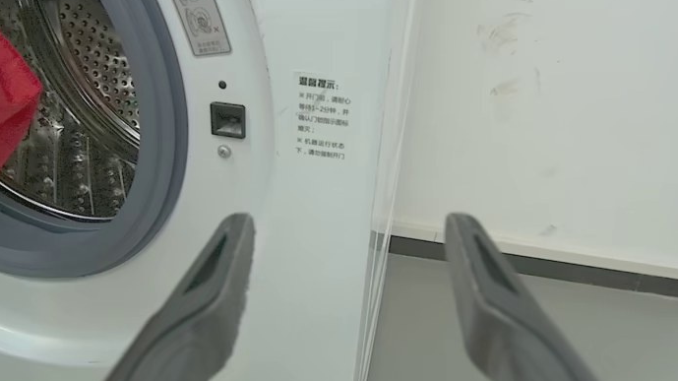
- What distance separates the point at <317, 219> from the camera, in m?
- 0.310 m.
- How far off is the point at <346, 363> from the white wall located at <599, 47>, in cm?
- 69.6 cm.
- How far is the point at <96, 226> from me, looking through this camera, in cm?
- 45.2 cm.
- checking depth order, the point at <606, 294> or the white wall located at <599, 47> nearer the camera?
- The white wall located at <599, 47>.
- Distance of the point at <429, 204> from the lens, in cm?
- 97.7 cm.
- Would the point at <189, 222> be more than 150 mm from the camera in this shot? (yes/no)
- Yes.
